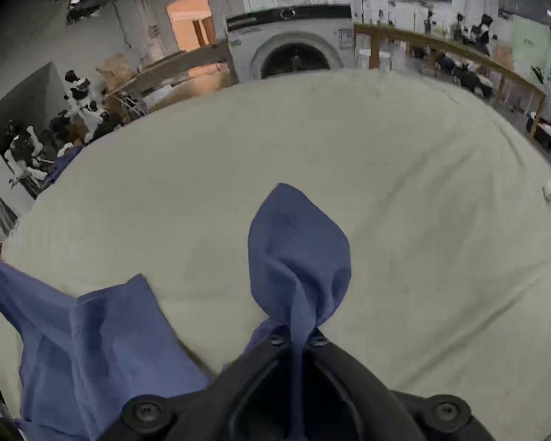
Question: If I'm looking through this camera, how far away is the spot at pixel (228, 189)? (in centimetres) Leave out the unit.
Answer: 23.3

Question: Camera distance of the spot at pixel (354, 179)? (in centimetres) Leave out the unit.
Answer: 20.6

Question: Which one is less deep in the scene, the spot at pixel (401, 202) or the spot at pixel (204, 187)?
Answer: spot at pixel (401, 202)

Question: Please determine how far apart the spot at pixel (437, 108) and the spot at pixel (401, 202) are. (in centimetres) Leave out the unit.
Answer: 32.7

